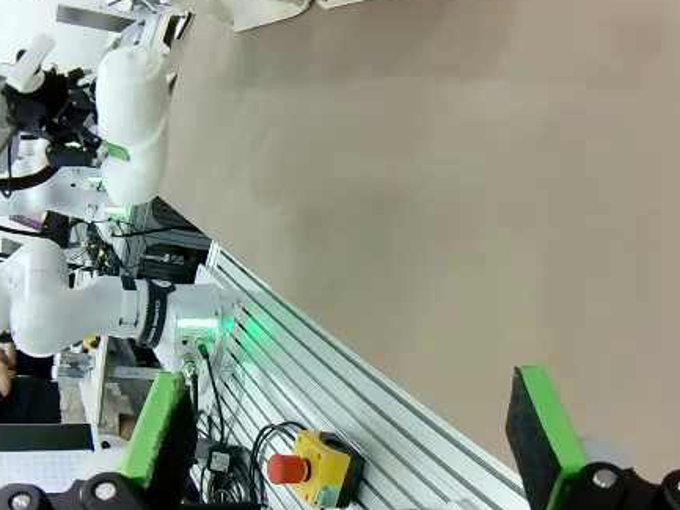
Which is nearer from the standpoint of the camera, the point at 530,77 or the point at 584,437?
the point at 584,437

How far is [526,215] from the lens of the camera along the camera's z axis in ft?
1.120

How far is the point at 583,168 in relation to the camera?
0.309 m

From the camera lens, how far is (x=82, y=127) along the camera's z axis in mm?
657

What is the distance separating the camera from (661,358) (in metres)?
0.252

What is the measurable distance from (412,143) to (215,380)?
0.748m

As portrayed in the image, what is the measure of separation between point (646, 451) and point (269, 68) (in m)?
0.632

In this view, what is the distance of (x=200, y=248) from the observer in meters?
2.201

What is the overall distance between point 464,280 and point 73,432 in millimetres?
1237

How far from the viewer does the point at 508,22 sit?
0.374 m

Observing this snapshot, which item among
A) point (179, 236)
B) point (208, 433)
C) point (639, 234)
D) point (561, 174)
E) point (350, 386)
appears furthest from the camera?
point (179, 236)

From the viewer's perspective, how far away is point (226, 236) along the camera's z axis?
73.7 centimetres

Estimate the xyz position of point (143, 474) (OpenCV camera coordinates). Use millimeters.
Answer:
(-38, 42, 99)

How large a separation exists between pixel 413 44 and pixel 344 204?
15.6 centimetres

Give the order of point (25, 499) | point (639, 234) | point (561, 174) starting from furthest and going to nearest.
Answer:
point (561, 174), point (639, 234), point (25, 499)

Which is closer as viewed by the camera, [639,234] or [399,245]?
[639,234]

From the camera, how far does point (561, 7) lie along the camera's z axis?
0.333 m

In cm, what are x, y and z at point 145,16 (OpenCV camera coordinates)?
(-80.9, -97.4, 211.3)

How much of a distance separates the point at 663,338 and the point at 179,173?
862 mm

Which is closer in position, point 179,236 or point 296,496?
point 296,496

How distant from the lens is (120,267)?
200.6 cm

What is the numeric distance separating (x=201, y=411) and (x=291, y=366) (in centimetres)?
34.1

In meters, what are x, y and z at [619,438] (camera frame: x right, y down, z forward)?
(0.145, 0.097, 0.263)
